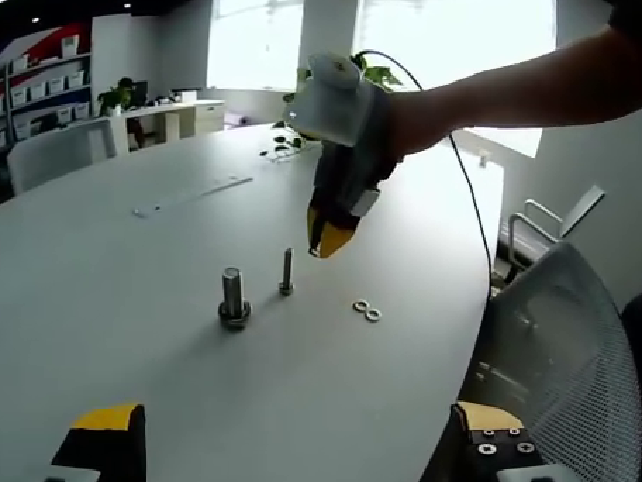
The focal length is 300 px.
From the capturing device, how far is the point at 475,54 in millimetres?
1973

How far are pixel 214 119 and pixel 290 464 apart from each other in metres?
3.79

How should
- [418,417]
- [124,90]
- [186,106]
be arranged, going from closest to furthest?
[418,417] < [124,90] < [186,106]

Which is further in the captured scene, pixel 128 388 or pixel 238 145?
pixel 238 145

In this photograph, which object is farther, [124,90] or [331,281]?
[124,90]

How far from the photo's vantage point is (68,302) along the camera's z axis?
282mm

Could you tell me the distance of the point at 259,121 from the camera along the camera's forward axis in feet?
11.80

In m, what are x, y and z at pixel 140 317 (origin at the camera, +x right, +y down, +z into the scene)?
(-0.209, 0.084, 0.290)

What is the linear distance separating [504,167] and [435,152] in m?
1.16

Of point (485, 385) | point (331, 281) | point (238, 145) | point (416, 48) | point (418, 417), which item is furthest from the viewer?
point (416, 48)

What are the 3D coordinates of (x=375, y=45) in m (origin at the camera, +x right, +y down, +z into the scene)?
(0.573, -1.935, 2.455)

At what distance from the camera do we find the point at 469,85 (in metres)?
0.24

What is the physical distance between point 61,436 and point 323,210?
1.168 ft

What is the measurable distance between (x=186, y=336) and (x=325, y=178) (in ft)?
0.74

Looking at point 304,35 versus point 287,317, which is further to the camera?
point 304,35

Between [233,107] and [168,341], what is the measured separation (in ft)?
13.56

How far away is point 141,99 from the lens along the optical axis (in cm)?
301.9

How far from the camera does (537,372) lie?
0.872 feet

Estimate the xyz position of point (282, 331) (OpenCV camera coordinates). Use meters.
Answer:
(-0.041, 0.098, 0.308)

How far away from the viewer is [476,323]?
0.36 m

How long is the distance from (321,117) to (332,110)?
11 mm

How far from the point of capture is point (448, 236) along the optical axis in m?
0.58

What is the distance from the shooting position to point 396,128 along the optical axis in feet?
0.85
